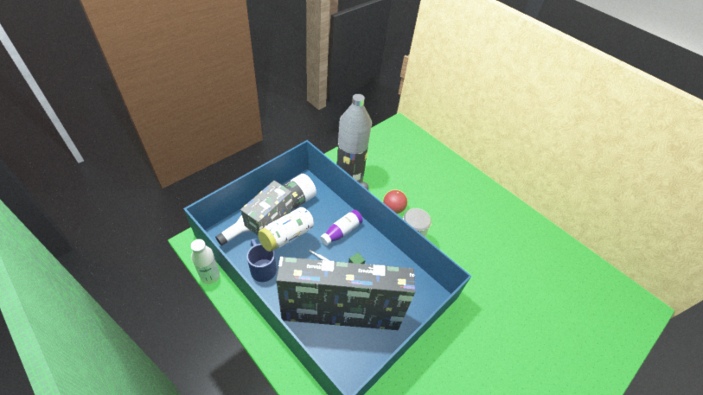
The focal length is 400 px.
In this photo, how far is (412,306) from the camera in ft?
3.318

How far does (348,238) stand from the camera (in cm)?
112.7

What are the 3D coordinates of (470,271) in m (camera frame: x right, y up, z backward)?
(0.323, -0.202, -1.093)

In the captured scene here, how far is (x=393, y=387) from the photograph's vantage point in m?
0.887

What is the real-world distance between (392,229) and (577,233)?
555 mm

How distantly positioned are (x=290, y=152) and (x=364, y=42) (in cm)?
189.1

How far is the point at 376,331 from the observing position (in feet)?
3.157

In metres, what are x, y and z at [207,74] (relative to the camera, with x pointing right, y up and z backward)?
(-0.733, 0.621, -2.048)

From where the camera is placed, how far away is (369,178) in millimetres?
1283

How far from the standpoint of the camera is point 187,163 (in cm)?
231.8

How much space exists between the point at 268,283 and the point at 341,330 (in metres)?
0.220

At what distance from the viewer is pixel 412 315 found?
99.7cm

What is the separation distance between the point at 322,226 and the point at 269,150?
1544 mm

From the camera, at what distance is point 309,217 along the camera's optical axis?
40.33 inches

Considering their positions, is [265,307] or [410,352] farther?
[410,352]

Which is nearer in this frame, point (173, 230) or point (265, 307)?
point (265, 307)

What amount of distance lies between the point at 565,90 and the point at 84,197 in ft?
7.770

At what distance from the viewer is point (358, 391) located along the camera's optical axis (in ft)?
2.520

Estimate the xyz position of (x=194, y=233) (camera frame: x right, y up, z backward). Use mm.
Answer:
(-417, -97, -1069)

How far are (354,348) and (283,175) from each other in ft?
1.792
